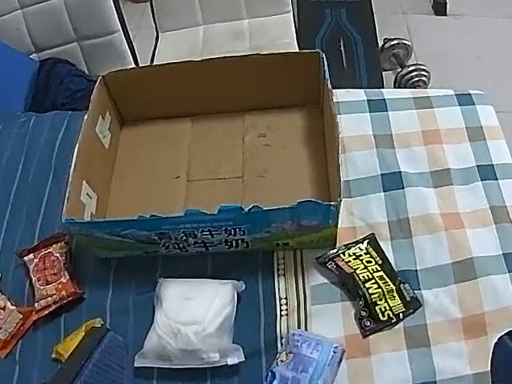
Would you be wrong to say the red snack bag near column 50, row 273 is in neither the centre nor the right of the picture? -> no
If the red snack bag near column 50, row 273 had to be moved to sit on the centre marker, should it go left or right? -> right
